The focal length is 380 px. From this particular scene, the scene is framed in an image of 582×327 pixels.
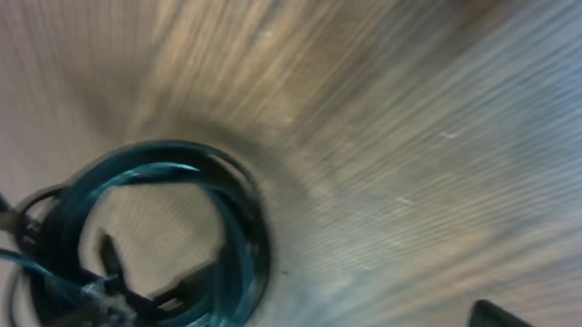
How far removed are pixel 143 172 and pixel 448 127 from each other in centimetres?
12.6

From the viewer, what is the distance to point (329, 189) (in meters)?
0.187

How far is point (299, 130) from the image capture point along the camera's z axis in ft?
0.556

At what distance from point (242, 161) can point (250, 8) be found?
86 millimetres

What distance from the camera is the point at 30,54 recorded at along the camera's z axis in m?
0.232

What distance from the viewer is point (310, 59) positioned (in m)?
0.142

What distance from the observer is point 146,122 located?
0.223 meters

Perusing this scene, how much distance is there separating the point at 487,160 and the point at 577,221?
0.041 metres

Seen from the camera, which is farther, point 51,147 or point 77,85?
point 51,147

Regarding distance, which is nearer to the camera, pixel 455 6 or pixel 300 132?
pixel 455 6

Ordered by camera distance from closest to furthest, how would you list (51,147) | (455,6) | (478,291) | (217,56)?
(455,6)
(217,56)
(478,291)
(51,147)

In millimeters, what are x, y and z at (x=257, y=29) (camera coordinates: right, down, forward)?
(-12, -50, 144)

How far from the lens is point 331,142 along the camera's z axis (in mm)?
165

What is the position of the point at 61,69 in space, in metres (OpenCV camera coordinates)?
(-0.135, -0.055, 0.227)

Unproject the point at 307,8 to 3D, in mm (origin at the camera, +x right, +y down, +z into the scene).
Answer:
(6, -52, 129)

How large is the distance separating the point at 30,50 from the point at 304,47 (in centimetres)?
18.4

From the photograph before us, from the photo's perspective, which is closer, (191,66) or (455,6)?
(455,6)

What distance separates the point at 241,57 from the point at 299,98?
2.9cm

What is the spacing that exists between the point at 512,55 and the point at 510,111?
1.9 centimetres

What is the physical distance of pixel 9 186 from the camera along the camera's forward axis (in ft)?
1.525

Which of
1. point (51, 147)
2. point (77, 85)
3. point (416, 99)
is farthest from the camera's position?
point (51, 147)

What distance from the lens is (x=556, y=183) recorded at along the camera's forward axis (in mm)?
127

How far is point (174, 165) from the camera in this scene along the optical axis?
16.7 cm
